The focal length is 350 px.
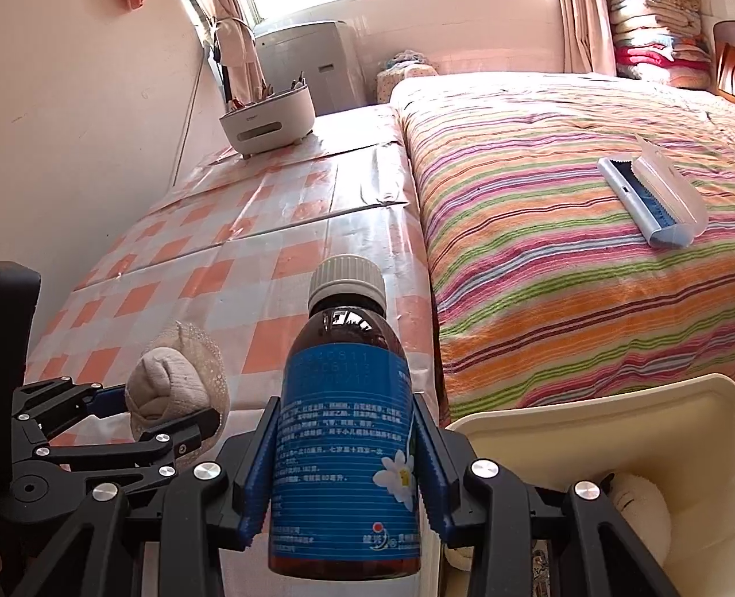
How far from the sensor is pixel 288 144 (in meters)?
0.724

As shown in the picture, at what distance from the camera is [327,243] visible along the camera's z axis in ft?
1.145

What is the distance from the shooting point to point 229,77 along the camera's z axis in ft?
4.438

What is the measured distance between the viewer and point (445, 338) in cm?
26.2

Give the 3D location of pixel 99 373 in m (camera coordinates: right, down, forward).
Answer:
(-0.270, 0.074, 0.276)

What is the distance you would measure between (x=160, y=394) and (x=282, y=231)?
26.6 centimetres

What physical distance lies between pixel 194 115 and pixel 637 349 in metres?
1.513

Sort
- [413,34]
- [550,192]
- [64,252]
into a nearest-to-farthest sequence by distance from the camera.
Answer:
[550,192] → [64,252] → [413,34]

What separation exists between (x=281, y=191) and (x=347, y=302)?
425 mm

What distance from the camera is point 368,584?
11.9 centimetres

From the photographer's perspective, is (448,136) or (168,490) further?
(448,136)

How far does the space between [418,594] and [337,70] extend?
2.166 m

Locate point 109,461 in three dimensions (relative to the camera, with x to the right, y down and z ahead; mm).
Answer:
(-112, 70, 111)

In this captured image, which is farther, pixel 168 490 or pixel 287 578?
pixel 287 578

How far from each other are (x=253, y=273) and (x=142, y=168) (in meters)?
0.876

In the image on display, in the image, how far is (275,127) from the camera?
26.62 inches

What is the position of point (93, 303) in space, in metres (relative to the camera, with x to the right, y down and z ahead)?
(-0.396, 0.003, 0.400)

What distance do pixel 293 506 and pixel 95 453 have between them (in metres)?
0.104

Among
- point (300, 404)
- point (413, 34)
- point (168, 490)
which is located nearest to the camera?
point (168, 490)

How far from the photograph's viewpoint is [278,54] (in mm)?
1676

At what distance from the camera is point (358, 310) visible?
117 millimetres

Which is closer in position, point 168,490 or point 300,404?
point 168,490

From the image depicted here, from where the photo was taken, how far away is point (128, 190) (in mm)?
823
